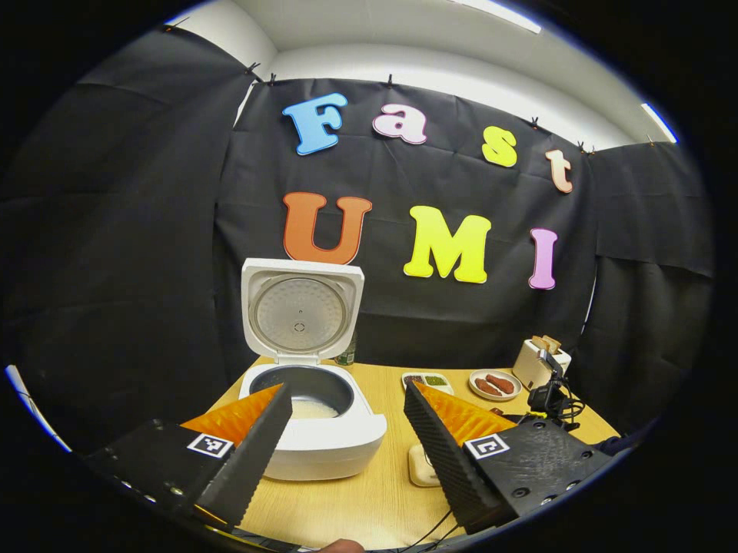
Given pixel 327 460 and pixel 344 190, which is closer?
pixel 327 460

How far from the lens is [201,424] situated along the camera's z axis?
7.1cm

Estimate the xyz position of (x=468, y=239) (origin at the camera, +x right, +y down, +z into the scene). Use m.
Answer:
(0.370, -0.157, 0.850)

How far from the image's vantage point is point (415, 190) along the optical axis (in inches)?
32.19

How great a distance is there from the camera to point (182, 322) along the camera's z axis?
0.627m

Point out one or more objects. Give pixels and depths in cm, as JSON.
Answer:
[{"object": "cooker", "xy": [321, 445], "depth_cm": 22.2}]

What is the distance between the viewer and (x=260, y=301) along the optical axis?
0.409m

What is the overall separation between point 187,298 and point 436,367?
0.948m

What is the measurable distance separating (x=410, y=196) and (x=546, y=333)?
0.853m

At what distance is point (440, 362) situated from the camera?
873 mm

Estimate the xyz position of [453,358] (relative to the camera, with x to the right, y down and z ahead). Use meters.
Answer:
(0.337, 0.363, 0.878)

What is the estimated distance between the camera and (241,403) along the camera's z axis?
100 mm

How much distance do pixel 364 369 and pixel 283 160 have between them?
0.872m

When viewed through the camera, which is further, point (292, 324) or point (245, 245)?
point (245, 245)

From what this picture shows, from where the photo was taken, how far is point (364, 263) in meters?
0.833

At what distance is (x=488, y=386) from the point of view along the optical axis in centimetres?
62.6

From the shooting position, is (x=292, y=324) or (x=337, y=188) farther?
(x=337, y=188)

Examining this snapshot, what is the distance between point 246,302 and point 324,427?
27.0 centimetres
